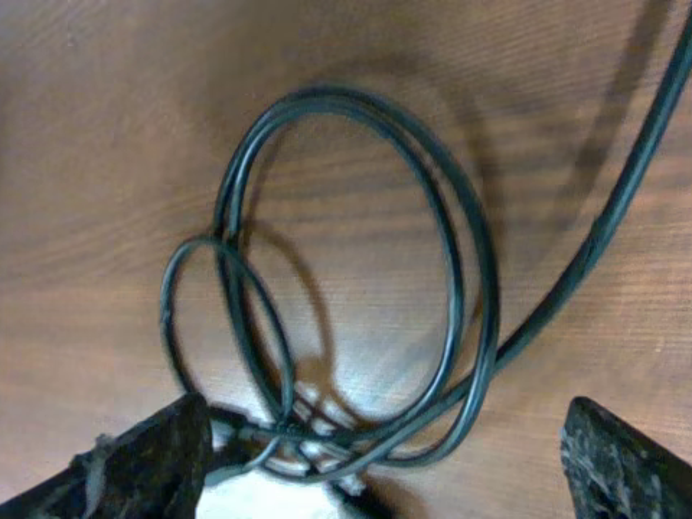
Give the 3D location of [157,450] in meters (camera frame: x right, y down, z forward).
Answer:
(-0.030, 0.031, 0.078)

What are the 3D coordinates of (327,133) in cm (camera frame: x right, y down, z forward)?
(-0.7, -5.4, 20.1)

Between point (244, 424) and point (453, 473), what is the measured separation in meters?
0.123

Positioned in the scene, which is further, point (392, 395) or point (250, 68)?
point (250, 68)

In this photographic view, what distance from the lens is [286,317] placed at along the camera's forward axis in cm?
22.8

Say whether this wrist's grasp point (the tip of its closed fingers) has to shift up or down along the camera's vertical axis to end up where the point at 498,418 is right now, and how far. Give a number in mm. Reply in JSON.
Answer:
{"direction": "down", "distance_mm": 23}

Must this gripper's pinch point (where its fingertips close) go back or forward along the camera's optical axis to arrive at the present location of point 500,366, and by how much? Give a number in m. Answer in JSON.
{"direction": "forward", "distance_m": 0.063}

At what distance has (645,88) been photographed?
4.93 inches

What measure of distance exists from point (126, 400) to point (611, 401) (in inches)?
12.32

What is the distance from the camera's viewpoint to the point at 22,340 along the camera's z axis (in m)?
0.453

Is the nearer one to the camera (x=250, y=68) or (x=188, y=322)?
(x=250, y=68)

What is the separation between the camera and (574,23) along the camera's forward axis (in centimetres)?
13.5

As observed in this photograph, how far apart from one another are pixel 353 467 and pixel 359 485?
0.017 meters

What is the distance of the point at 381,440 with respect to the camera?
0.626 ft

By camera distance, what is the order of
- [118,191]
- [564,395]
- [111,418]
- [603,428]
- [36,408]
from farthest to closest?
[36,408] → [111,418] → [118,191] → [564,395] → [603,428]

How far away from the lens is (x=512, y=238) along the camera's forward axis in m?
0.154

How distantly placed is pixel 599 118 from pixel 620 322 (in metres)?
0.062

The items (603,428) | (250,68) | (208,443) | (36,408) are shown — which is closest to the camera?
(603,428)

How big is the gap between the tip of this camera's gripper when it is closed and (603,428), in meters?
0.041

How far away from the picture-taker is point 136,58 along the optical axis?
289 mm

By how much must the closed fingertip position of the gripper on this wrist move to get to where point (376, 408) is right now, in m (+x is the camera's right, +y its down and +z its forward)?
(0.005, 0.029, 0.104)

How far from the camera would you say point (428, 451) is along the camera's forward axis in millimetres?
174

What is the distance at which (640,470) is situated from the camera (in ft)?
0.210

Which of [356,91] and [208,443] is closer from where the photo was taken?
[208,443]

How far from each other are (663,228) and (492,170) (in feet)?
0.181

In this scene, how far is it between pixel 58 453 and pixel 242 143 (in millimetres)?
362

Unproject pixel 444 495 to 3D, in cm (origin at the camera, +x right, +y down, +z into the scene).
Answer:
(3.9, 9.3, 18.2)
